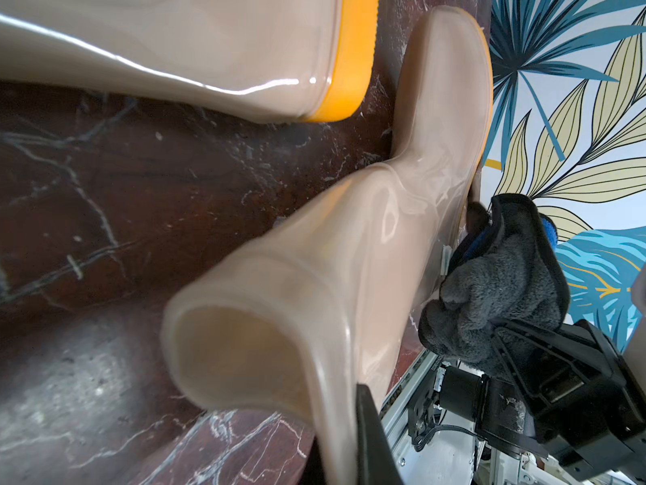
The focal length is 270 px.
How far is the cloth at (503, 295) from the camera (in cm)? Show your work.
Physical size ≈ 13.4 cm
Opposite edges: (467, 364), (545, 217)
Size in pixels = √((545 − 467)² + (364 − 217)²) = 166 px
Depth = focal length × physical size ÷ size in pixels = 270 × 13.4 ÷ 166 = 21.8 cm
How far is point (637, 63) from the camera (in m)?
0.46
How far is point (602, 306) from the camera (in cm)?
55.2
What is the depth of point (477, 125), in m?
0.22
